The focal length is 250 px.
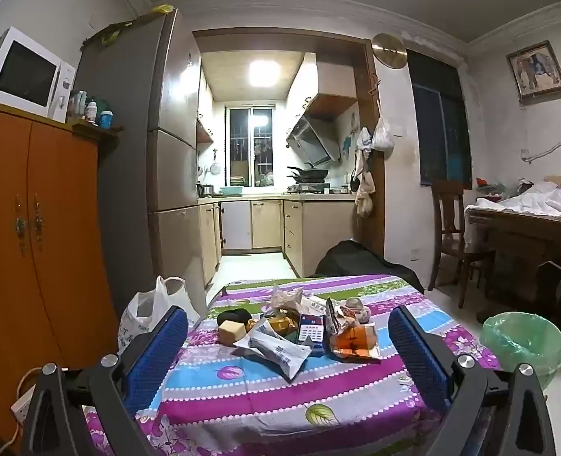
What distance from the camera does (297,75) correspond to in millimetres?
2559

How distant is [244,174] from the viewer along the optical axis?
12.711ft

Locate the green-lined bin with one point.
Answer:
[523, 341]

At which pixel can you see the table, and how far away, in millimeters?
(248,398), 300 millimeters

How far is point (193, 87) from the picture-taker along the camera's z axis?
49.81 inches

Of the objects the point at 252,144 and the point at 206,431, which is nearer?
the point at 206,431

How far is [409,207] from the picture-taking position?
69.45 inches

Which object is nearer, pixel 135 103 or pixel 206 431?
pixel 206 431

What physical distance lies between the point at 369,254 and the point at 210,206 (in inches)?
61.22

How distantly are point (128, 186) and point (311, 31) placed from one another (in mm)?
1726

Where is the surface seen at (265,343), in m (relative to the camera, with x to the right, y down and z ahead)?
(-0.027, 0.200, 0.399)

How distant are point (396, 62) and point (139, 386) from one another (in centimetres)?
234.8

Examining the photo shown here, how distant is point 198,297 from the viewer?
144.2 centimetres

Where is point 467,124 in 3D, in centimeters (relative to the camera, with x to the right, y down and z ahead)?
(190.1, -108.7, 187.2)

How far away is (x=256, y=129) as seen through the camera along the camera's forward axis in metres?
3.80

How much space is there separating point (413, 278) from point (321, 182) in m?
1.47

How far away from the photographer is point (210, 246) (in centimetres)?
235.5

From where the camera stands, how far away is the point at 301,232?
2.04 m

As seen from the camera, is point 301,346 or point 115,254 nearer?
point 301,346
